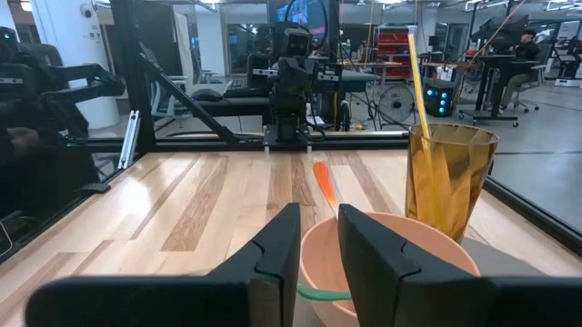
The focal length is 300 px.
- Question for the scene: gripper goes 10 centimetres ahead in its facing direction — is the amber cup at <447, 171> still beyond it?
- yes
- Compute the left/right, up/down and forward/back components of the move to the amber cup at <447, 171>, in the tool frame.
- right: 14.7 centimetres, down: 5.3 centimetres, forward: 18.1 centimetres
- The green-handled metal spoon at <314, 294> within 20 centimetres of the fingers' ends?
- yes
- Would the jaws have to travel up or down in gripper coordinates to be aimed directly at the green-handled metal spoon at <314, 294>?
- down
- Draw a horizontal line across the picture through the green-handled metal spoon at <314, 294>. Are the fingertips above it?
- yes
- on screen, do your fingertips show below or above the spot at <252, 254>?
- above
